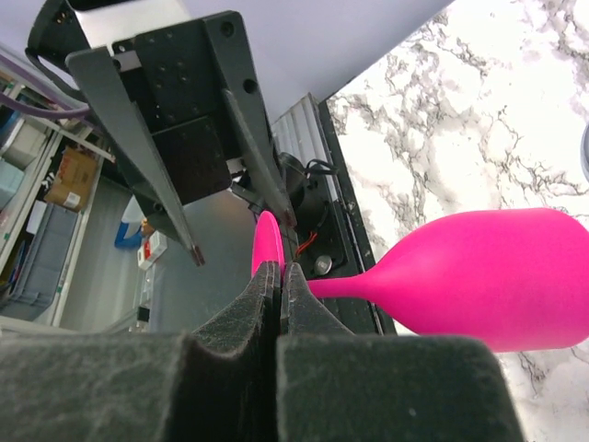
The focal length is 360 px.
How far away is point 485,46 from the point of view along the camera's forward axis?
490 millimetres

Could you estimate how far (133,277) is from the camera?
2620 mm

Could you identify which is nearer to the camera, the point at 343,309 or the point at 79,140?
the point at 343,309

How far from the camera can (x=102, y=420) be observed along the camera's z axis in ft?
0.09

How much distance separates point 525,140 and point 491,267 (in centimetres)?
30.8

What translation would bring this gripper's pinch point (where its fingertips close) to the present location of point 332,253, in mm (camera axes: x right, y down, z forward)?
(56, 23, 362)

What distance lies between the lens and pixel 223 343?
0.07m

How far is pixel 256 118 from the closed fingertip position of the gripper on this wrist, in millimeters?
87

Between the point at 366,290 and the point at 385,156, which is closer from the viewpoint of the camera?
the point at 366,290

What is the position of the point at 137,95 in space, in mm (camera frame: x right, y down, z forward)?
(-81, -65, 182)

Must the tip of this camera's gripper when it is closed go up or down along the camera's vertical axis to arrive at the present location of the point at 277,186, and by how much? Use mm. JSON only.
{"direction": "up", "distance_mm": 38}

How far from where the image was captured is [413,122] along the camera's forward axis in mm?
519

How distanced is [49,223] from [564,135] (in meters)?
2.31

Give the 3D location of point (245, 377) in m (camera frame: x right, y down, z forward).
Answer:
(-0.007, 0.021, 0.050)

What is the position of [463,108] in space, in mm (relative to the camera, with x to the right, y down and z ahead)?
(220, -153, 474)

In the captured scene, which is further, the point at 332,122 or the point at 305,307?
the point at 332,122

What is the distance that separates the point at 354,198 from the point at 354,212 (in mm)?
23

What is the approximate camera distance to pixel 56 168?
2189 millimetres

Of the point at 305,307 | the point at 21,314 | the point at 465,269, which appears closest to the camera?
the point at 305,307

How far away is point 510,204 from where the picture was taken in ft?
1.26

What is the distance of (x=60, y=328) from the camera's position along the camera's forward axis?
1852 millimetres

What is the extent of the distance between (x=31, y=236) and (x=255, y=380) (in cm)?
231.6

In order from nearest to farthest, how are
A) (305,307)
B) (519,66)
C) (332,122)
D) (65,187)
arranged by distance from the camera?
(305,307) < (519,66) < (332,122) < (65,187)

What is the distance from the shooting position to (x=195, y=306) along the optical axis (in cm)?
68.6

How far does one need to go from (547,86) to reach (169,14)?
0.42m

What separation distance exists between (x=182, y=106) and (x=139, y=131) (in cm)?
3.5

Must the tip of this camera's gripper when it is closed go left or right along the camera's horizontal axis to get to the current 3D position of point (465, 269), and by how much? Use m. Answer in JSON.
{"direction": "right", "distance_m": 0.084}
